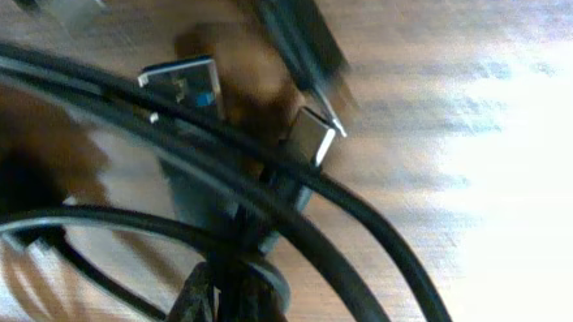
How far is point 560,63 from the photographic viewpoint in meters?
0.072

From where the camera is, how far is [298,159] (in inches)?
3.06

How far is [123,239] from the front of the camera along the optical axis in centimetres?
9.4

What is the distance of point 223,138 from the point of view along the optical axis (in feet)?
0.246

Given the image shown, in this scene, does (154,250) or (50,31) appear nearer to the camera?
(50,31)

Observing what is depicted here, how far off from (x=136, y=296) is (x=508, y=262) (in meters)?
0.085

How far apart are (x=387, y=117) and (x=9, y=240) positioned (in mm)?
85

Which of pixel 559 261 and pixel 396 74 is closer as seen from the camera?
pixel 396 74

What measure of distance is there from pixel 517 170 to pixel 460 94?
0.064 feet

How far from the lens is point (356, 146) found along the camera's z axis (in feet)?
0.266

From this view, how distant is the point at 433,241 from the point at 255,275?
3.7 centimetres

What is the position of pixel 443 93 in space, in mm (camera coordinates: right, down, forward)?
(27, -12, 75)

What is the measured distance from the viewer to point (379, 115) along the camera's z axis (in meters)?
0.078

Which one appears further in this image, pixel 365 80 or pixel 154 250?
pixel 154 250

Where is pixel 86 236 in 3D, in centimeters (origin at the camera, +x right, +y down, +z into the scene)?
(-4.7, 1.8, 9.5)

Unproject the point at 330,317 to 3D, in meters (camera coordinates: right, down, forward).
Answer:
(0.010, 0.037, 0.105)

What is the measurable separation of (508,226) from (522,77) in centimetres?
3.1

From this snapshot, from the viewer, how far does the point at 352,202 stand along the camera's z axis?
79 millimetres

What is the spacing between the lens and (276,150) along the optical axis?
7.7cm

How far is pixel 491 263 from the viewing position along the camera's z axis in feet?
0.312
